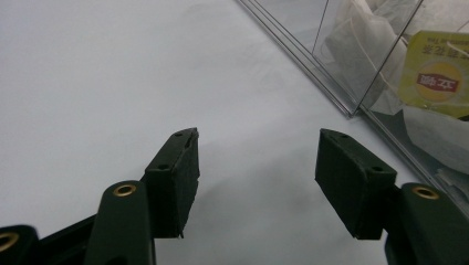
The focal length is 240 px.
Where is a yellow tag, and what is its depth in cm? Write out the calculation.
Pixel: (434, 86)
Endpoints: (433, 109), (438, 32)
Apparent size = √((438 - 433)² + (109 - 32)²) = 77 px
Actual size ≈ 3.1 cm
Depth = focal length · actual size / apparent size = 240 · 3.1 / 77 = 9.7 cm
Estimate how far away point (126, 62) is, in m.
0.175
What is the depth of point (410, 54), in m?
0.102
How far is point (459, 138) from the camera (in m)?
0.095
